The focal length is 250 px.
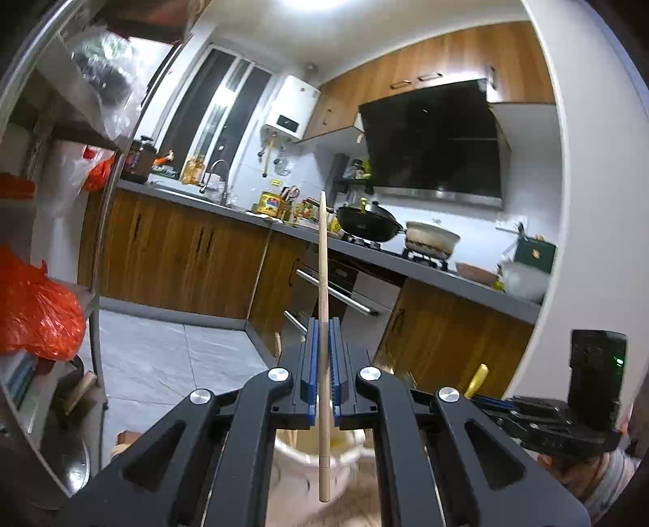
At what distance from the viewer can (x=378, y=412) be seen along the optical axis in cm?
6.8

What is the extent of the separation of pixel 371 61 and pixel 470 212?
4.361 ft

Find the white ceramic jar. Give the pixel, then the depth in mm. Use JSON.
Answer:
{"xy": [308, 466], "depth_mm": 128}

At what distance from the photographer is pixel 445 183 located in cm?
114.7

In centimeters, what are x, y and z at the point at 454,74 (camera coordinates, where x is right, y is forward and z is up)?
(64.9, 81.1, 93.4)

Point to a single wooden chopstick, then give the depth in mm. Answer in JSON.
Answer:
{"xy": [323, 284], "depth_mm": 145}

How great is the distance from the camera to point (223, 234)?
4.663 feet

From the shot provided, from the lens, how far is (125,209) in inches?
41.10

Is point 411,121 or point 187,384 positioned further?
point 411,121

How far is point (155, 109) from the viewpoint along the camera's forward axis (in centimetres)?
123.7

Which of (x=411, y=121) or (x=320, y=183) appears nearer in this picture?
(x=411, y=121)

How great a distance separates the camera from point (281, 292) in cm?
132.5

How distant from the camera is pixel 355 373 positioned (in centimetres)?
8.6

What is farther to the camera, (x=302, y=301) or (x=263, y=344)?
(x=263, y=344)

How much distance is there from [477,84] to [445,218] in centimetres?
74.5

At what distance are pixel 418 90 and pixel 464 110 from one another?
0.920 feet

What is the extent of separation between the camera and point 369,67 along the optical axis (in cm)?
136.9

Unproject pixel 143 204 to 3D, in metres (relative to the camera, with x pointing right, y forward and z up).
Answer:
(-0.988, 1.101, 0.340)

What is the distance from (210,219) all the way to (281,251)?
1.539 feet
